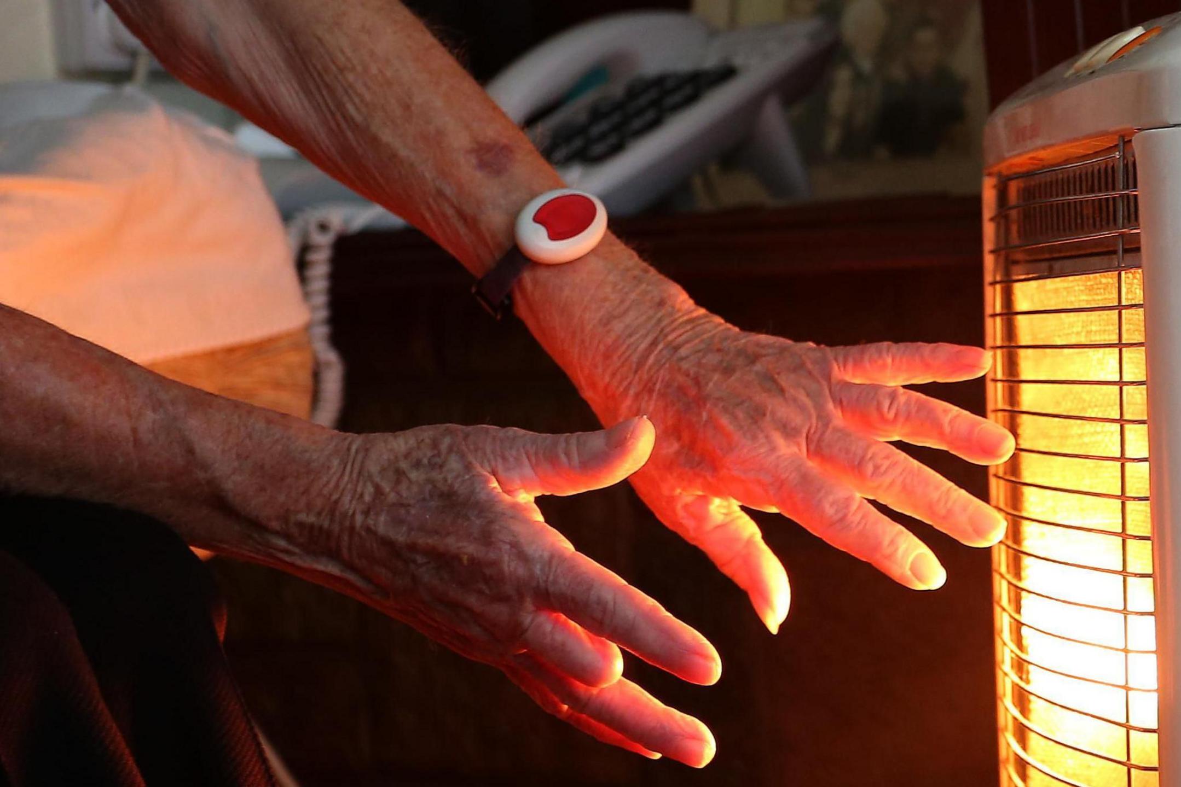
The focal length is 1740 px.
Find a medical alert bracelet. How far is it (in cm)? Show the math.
Position in the image: (544, 241)
Edges: (478, 300), (594, 196)
Size in pixels = √((594 − 478)² + (300 − 196)²) = 156 px
Real size ≈ 6.0 cm
Depth = focal length × real size / size in pixels = 1740 × 6.0 / 156 = 66.9 cm
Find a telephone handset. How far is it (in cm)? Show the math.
Position in the image: (666, 101)
Edges: (506, 112), (820, 76)
Size in pixels = √((820 − 506)² + (112 − 76)²) = 316 px
Real size ≈ 17.9 cm
Depth = focal length × real size / size in pixels = 1740 × 17.9 / 316 = 98.6 cm
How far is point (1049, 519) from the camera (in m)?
0.551
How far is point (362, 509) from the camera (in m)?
0.579
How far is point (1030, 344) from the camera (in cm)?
56.0
